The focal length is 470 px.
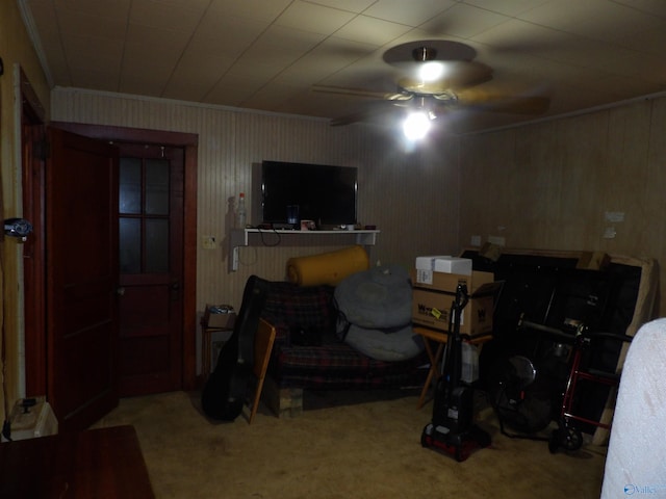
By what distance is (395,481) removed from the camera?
2.70 m

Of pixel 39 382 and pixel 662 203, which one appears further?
pixel 662 203

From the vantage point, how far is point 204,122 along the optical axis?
399cm

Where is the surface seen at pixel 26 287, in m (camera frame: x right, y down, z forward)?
(-1.81, 0.22, 2.76)

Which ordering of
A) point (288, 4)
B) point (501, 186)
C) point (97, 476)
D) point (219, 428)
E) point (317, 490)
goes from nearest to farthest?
point (97, 476) < point (288, 4) < point (317, 490) < point (219, 428) < point (501, 186)

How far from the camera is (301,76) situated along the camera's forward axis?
3.14 meters

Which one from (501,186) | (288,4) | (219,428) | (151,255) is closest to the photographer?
(288,4)

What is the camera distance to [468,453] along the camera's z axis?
298 centimetres

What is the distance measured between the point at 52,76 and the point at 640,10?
11.5ft

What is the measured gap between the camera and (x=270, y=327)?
344 cm

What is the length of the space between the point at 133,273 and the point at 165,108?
4.58 ft

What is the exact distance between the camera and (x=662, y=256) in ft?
11.2

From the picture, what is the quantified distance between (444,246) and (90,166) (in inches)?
139

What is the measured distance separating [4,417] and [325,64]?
243 centimetres

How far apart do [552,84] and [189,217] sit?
2.94 m

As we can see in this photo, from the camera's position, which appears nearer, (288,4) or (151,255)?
(288,4)

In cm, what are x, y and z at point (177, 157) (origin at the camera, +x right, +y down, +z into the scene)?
(-132, -78, 396)

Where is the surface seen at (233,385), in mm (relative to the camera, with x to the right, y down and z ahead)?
(-713, 974, 3346)

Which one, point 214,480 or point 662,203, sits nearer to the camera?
point 214,480

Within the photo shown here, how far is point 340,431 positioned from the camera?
332 cm

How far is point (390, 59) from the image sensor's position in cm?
276

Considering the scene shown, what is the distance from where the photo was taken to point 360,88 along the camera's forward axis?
344cm

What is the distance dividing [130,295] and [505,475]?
3.09 meters
